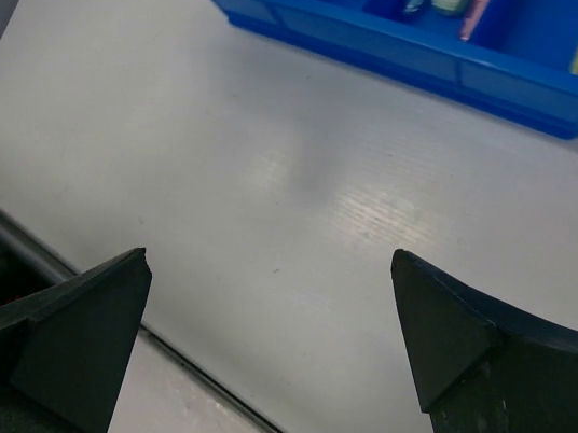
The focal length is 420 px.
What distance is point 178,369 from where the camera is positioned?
386mm

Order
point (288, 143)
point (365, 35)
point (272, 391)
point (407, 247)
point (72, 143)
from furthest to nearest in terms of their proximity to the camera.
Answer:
point (72, 143) > point (288, 143) > point (272, 391) > point (407, 247) > point (365, 35)

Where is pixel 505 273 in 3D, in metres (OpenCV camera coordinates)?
(0.152, 0.040, 0.298)

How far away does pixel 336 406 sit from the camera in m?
0.329

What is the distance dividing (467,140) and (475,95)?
3.5cm

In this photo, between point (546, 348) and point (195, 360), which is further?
point (195, 360)

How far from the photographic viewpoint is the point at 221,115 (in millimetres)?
418

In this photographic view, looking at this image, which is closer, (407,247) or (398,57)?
(398,57)

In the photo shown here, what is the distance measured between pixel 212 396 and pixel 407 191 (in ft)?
0.785

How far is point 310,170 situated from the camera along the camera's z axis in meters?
0.371

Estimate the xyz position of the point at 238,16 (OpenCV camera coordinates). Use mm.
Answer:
(-48, -191, 397)

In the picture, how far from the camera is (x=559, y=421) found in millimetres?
60

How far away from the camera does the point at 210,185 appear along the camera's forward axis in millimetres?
410

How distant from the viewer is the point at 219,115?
420 mm

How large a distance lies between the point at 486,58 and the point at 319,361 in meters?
0.247

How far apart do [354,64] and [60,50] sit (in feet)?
1.325

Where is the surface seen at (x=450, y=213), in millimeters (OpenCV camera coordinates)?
(121, -2, 319)

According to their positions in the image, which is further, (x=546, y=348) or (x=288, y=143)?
(x=288, y=143)

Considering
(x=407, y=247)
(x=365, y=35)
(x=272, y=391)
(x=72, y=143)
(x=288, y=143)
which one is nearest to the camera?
(x=365, y=35)

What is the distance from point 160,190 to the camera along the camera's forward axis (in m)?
0.434

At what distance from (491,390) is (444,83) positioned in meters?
0.280

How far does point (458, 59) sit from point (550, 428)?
0.242 m

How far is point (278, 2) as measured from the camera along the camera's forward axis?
0.314m
